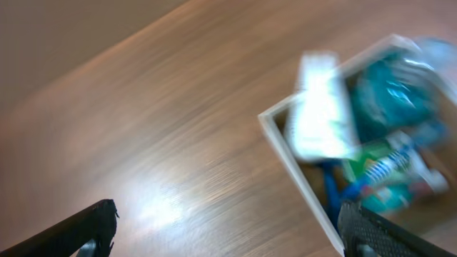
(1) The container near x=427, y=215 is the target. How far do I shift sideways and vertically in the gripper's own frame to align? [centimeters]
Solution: right 25.9 cm, down 16.1 cm
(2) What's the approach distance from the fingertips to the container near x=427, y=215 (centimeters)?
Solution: 15.0 cm
